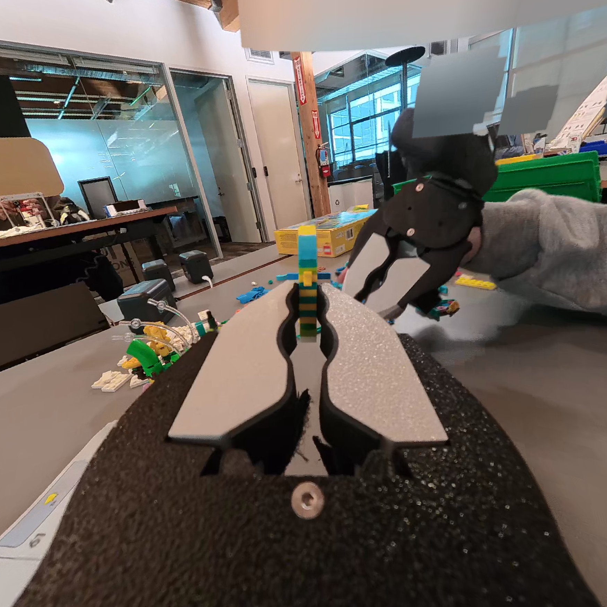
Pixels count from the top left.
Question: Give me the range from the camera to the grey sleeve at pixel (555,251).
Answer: Its depth is about 0.245 m.

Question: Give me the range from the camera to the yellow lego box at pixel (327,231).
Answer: Its depth is about 0.600 m.

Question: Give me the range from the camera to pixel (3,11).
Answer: Its depth is about 2.484 m.

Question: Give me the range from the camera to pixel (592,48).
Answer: Its depth is about 4.506 m.

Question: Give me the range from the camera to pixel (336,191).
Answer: Its depth is about 4.722 m.

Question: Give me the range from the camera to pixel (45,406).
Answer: Its depth is about 0.283 m.

